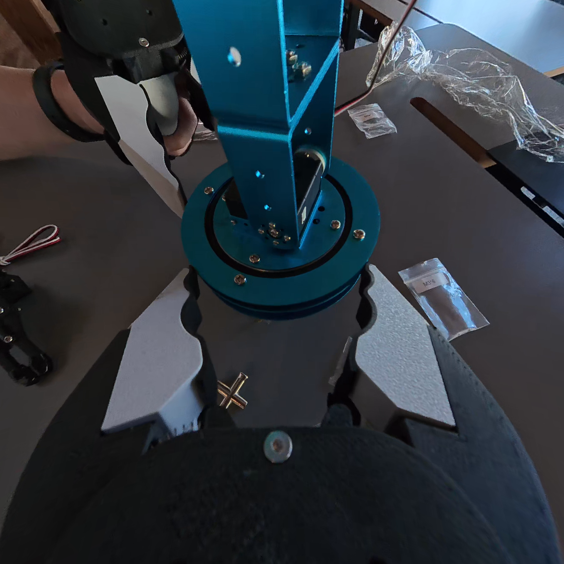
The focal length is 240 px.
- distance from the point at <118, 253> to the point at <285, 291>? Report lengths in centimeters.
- Roughly 20.2 centimeters.
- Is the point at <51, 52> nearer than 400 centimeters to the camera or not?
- Yes.
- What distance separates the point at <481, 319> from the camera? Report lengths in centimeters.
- 18.2 centimeters, roughly.
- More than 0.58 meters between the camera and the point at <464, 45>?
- No.
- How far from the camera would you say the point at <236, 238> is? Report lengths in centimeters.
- Its depth is about 13.4 centimeters.
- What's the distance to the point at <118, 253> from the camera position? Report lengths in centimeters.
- Close to 23.3 centimeters.
